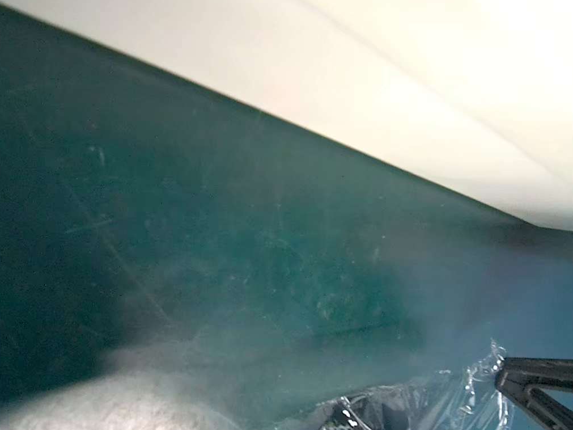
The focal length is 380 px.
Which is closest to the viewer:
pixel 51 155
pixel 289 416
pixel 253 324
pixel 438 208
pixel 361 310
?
pixel 51 155

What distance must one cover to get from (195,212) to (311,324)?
71 mm

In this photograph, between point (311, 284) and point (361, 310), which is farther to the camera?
point (361, 310)

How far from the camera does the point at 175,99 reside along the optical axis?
0.333ft

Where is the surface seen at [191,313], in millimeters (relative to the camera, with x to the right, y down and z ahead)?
(-30, 30, 116)

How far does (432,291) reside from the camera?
215 mm

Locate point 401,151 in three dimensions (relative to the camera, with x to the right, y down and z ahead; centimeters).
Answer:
(3.9, -2.0, 14.5)

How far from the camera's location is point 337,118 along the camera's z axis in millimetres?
118

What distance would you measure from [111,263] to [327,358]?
10.5cm

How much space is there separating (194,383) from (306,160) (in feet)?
0.27

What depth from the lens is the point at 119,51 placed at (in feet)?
0.29

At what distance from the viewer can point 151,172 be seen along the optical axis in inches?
3.94

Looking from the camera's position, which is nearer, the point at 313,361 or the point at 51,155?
the point at 51,155

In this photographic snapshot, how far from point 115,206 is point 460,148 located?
0.11 metres

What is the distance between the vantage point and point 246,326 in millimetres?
132

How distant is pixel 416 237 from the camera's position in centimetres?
19.6

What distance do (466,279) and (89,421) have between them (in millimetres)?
213

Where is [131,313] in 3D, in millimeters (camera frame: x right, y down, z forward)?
(-45, 27, 102)

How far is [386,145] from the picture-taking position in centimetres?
14.0

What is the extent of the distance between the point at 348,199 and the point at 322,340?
0.06 metres

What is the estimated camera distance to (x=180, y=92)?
0.10m

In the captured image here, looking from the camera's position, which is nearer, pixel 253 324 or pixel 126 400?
pixel 126 400

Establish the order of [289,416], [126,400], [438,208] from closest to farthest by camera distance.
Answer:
[126,400] < [289,416] < [438,208]
